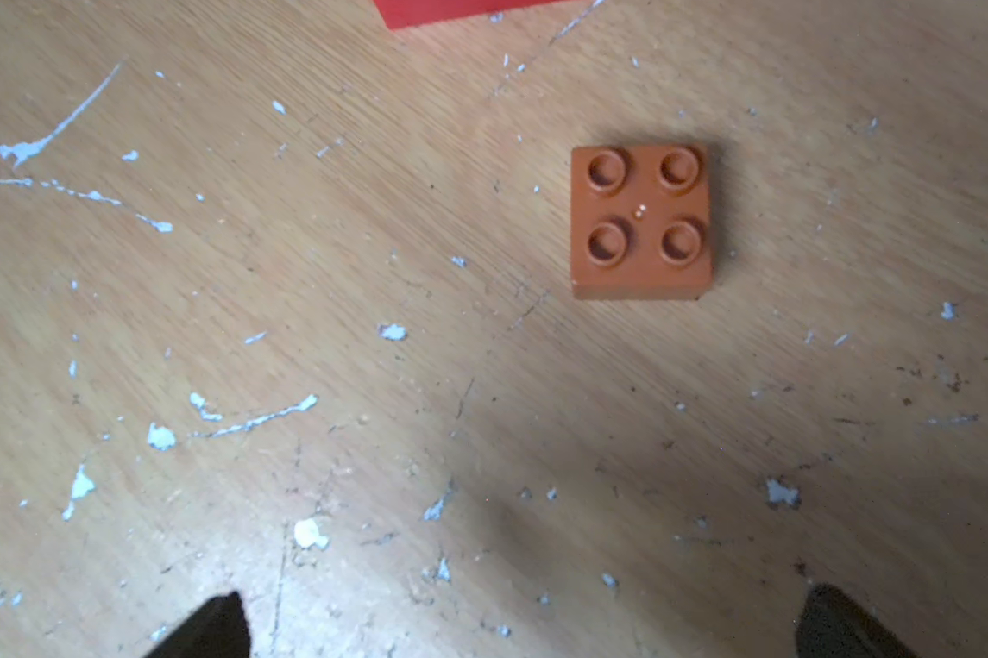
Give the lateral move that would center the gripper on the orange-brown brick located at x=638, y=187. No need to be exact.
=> right 1 in
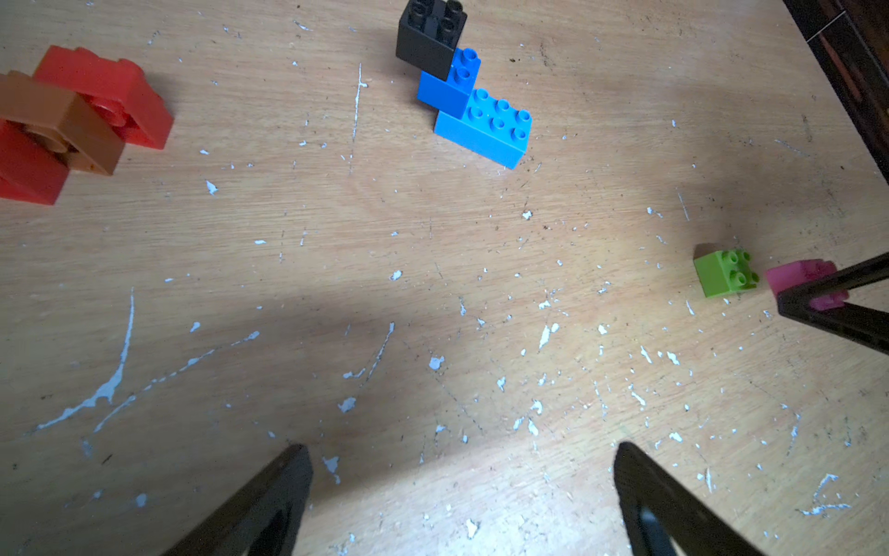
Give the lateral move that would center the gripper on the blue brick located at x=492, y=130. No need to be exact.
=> right 1 in
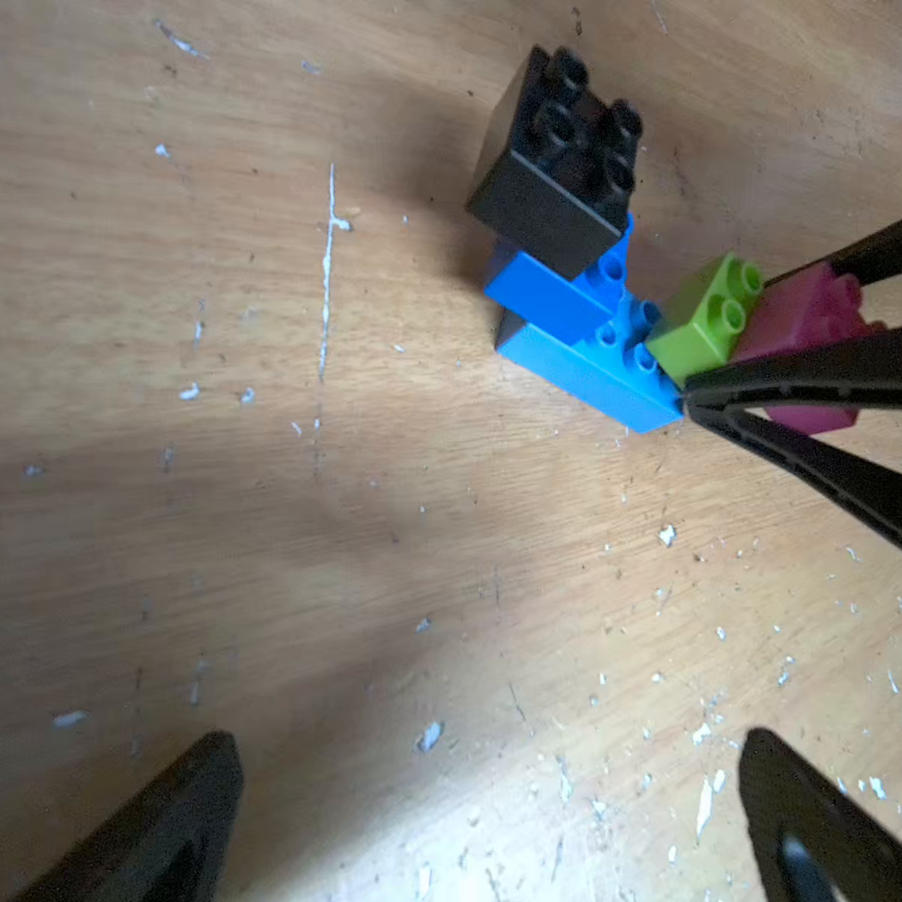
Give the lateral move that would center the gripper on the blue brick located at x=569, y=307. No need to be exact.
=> right 1 in
